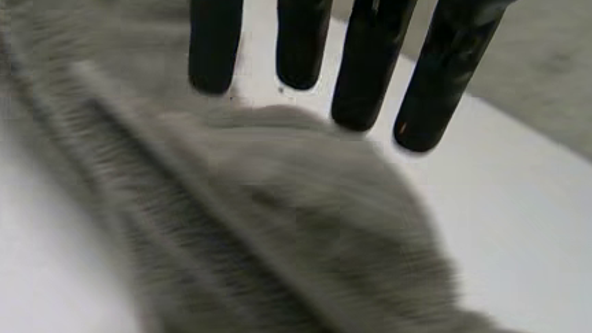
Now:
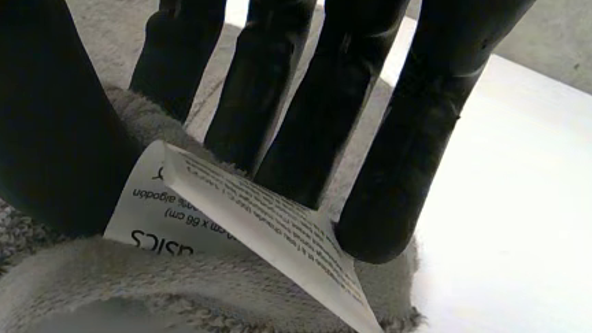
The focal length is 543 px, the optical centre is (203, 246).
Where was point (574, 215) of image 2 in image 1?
out of view
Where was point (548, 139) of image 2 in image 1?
out of view
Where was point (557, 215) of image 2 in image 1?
out of view
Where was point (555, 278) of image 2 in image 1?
out of view
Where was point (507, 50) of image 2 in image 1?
out of view
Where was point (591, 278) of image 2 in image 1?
out of view
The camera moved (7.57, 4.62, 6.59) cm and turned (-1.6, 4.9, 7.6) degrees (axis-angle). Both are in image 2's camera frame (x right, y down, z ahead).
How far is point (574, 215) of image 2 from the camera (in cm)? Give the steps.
Match in image 1: out of view, so can't triangulate
Depth: about 38.6 cm
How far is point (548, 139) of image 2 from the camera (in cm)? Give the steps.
Match in image 1: out of view, so can't triangulate
Depth: about 45.1 cm
